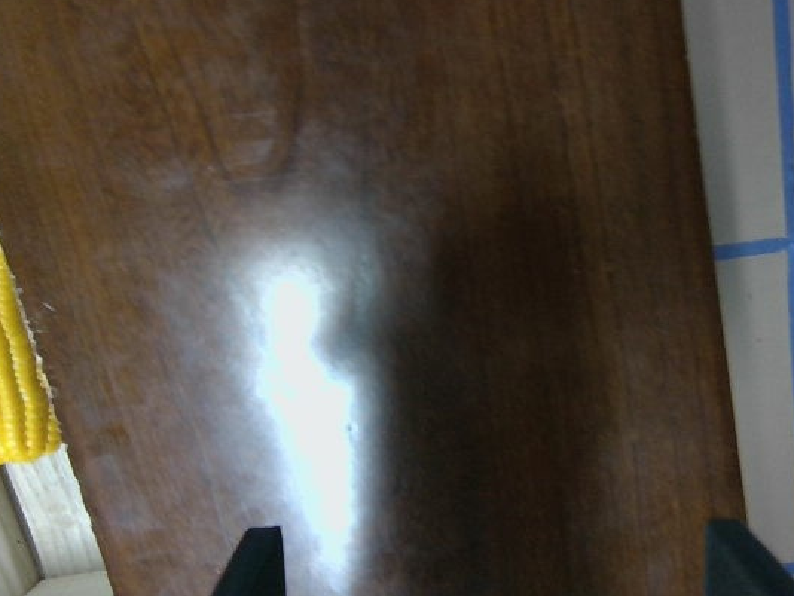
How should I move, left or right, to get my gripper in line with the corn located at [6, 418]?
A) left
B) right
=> A)
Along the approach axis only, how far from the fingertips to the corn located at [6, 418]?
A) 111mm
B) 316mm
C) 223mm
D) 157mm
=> D)
